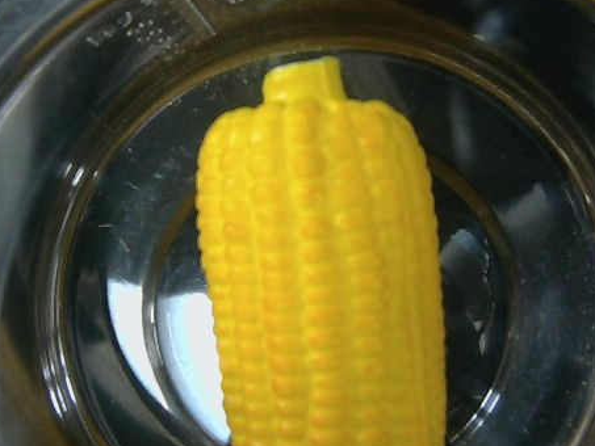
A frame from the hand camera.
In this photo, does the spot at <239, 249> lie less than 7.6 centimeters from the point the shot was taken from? no
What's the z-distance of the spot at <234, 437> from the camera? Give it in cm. The spot at <234, 437> sits about 13.8 centimeters away.
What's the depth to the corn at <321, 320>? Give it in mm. 127 millimeters from the camera.
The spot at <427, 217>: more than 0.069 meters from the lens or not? yes
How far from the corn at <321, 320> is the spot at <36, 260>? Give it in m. My estimate is 0.116 meters.
